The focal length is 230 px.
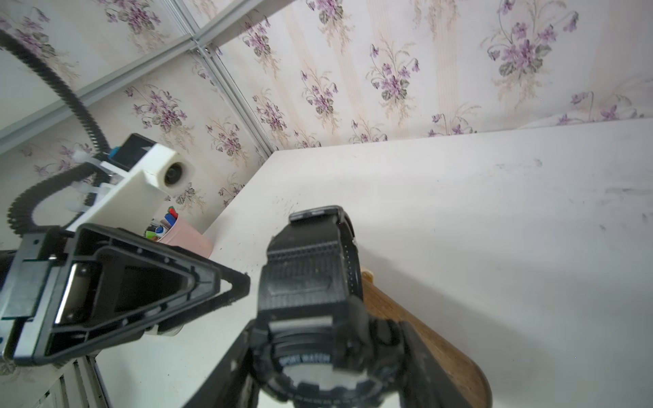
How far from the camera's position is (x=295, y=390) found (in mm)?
65

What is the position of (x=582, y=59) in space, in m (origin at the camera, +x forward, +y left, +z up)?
(0.381, -0.425, 0.224)

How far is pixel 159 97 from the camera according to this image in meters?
0.638

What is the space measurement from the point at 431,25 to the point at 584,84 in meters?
0.282

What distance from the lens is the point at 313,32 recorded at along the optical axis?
54.0cm

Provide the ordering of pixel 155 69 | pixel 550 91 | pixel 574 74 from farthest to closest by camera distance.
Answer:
pixel 155 69
pixel 550 91
pixel 574 74

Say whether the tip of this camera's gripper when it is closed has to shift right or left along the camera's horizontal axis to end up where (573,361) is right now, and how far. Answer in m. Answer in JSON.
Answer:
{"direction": "right", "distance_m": 0.234}

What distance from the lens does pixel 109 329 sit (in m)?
0.138

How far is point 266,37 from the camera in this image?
0.600 meters

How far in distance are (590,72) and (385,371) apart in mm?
590

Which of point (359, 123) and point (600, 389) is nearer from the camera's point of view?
point (600, 389)

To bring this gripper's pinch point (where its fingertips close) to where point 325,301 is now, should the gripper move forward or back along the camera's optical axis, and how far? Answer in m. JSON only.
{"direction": "back", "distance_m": 0.028}

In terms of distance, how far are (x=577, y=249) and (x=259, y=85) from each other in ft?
2.589

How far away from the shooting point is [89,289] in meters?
0.134

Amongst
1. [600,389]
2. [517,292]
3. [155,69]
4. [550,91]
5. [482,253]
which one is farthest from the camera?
[155,69]

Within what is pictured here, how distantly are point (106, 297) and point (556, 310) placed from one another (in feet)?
1.311

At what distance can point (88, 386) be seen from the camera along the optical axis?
462 mm

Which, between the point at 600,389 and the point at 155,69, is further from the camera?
the point at 155,69

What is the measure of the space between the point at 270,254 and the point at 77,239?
135mm

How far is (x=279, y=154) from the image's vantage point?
0.836 meters

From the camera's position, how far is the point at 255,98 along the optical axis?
762mm

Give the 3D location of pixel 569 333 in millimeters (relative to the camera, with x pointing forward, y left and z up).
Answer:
(232, -244, -124)

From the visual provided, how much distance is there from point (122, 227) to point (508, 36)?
23.55 inches

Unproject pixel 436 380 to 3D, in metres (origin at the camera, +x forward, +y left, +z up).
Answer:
(0.059, -0.028, -0.043)

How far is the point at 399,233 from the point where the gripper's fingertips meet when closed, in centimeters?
32.5

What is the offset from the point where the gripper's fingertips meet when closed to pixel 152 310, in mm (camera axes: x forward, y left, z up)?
(48, 111, -12)

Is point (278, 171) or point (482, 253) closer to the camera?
point (482, 253)
